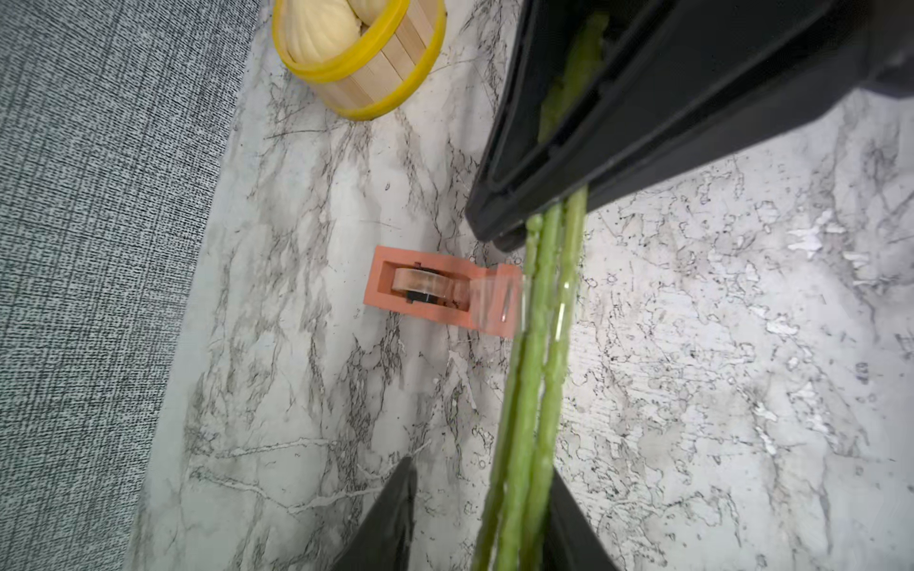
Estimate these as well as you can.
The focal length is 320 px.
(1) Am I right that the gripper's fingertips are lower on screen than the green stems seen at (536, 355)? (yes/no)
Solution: yes
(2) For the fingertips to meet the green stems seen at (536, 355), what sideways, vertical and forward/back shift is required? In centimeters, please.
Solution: right: 1.6 centimetres, then up: 4.3 centimetres, then back: 0.3 centimetres
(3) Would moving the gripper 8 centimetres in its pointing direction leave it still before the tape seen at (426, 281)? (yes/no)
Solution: yes
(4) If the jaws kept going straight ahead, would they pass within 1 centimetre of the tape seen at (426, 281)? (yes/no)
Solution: no
